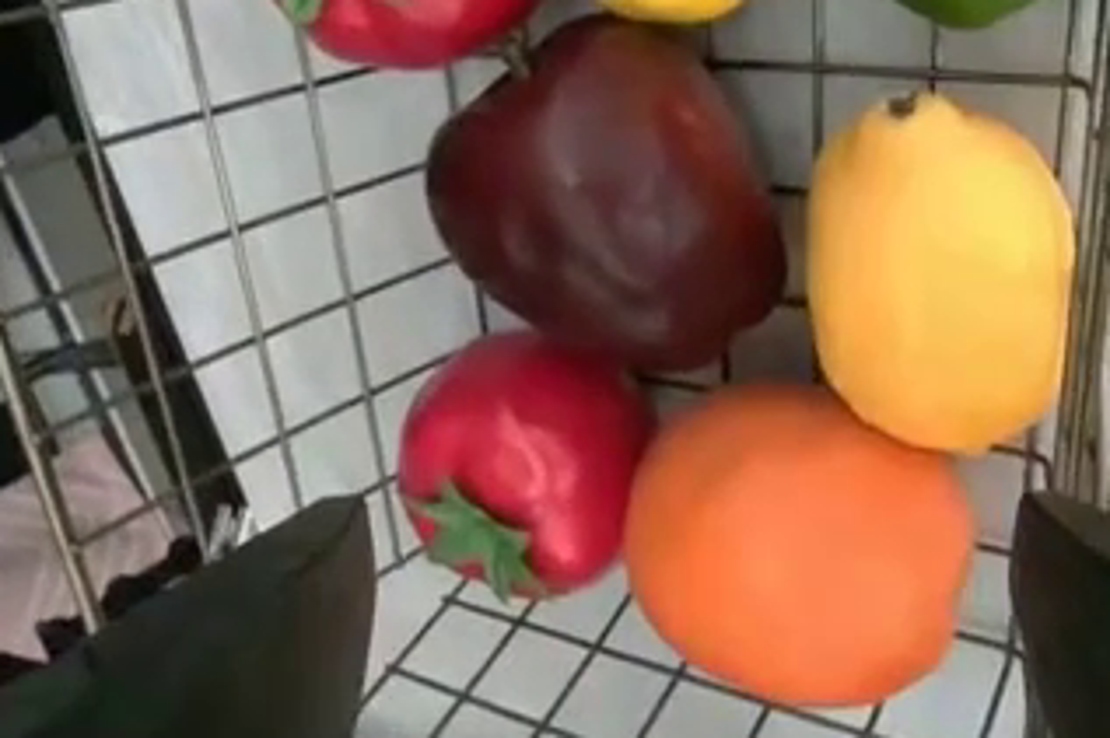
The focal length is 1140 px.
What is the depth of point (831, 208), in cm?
21.7
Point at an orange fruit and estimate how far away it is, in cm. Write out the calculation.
Pixel: (803, 529)
Edge pixels: (633, 506), (960, 583)
Size in the image = √((960 − 633)² + (583 − 506)²) = 336 px
Actual size ≈ 7.0 cm
Depth = focal length × actual size ÷ size in the image = 1140 × 7.0 ÷ 336 = 23.8 cm
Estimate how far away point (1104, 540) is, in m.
0.093
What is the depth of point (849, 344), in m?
0.220
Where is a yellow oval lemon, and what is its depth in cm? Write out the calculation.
Pixel: (936, 197)
Edge pixels: (931, 445), (948, 99)
Size in the image = √((948 − 931)² + (445 − 99)²) = 346 px
Actual size ≈ 6.6 cm
Depth = focal length × actual size ÷ size in the image = 1140 × 6.6 ÷ 346 = 21.7 cm
